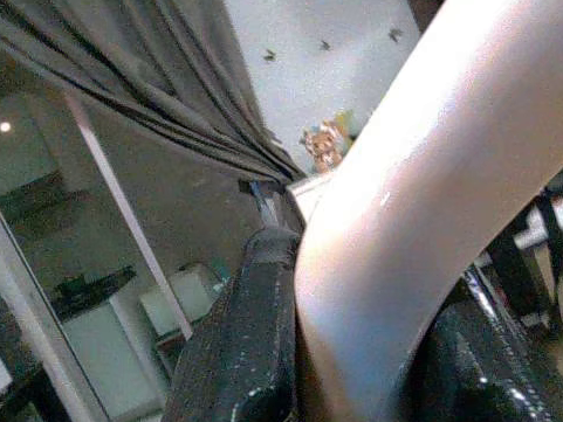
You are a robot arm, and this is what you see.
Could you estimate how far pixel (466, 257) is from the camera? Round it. around 6 cm
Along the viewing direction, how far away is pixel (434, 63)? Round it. around 6 cm
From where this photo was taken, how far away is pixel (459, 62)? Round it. around 6 cm
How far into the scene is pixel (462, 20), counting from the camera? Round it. around 6 cm
